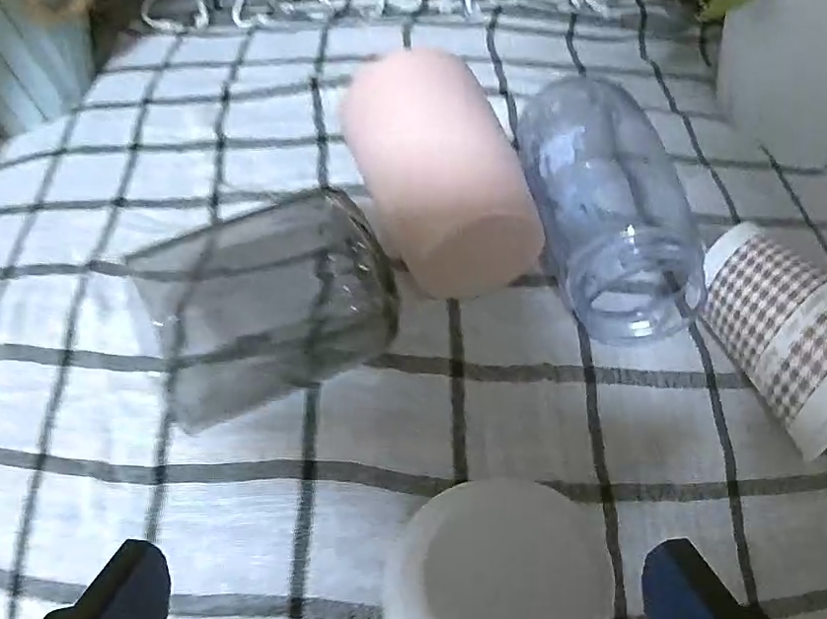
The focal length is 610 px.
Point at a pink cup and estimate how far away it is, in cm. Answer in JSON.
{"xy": [441, 170], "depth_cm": 23.1}
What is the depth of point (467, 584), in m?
0.14
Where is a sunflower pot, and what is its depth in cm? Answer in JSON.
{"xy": [3, 13], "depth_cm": 26.3}
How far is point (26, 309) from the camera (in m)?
0.26
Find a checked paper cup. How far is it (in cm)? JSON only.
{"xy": [802, 333], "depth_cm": 19.8}
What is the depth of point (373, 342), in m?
0.23
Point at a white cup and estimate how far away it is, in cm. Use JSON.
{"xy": [497, 589], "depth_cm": 14.3}
